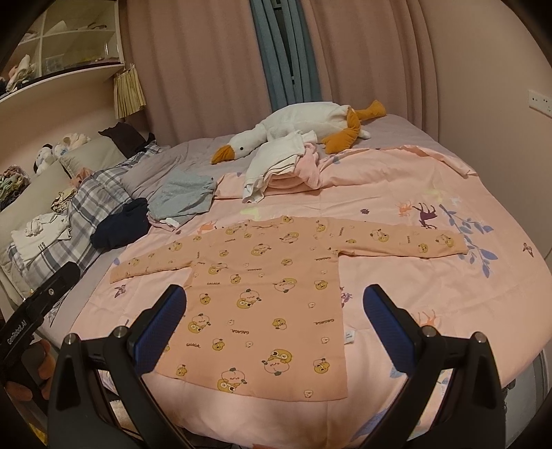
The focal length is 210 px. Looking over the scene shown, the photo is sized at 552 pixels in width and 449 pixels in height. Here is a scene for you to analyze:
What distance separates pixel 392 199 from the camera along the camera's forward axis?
1.888 ft

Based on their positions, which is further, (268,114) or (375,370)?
(268,114)

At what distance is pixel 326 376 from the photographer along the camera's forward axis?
0.844 ft

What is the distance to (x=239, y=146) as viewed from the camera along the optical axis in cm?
100.3

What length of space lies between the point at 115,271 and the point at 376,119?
1.49 m

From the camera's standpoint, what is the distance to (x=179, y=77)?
1165 millimetres

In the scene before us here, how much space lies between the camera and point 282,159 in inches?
25.91

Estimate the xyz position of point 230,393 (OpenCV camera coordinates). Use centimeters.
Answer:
(-7.4, 26.7, 25.6)

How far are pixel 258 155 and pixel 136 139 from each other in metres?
1.14

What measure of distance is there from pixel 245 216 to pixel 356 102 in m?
1.13

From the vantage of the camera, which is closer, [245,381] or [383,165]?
[245,381]

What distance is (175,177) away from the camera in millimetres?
803

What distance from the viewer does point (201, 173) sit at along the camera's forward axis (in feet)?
2.81

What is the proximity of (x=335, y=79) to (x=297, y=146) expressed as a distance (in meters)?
0.86

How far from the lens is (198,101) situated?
4.254ft

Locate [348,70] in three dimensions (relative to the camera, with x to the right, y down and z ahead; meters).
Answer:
(0.462, -1.001, 1.039)

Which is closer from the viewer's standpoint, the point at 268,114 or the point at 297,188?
the point at 297,188

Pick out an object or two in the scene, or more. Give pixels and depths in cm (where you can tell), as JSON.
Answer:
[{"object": "dark navy garment", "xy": [121, 225], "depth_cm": 67.4}, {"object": "plush goose", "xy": [297, 128]}, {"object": "grey garment", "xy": [183, 197], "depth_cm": 76.2}]
